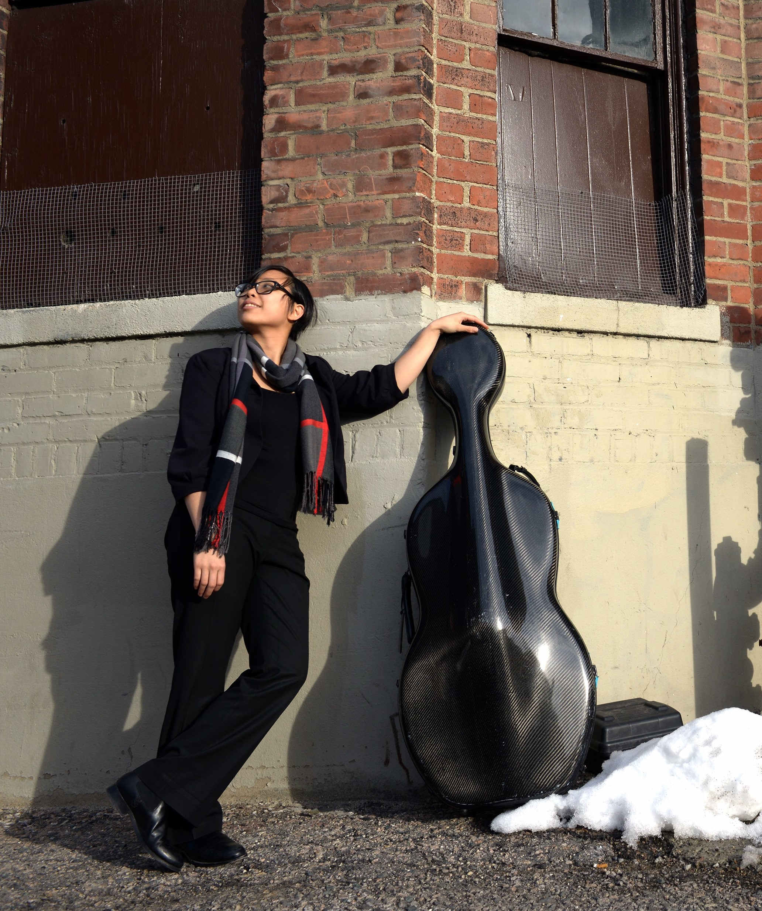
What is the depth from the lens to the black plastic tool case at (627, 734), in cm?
280.9
